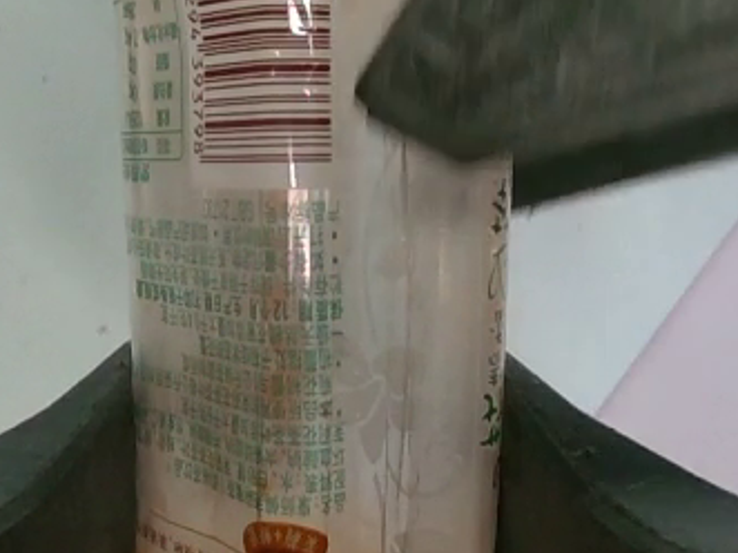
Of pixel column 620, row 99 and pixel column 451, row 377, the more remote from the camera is pixel column 451, row 377.
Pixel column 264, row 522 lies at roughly 10.0 centimeters from the camera.
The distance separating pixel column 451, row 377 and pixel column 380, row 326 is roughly 1.1 centimeters.
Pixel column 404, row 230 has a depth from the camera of 9.8 centimeters.
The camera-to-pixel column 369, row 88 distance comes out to 8.6 centimeters.
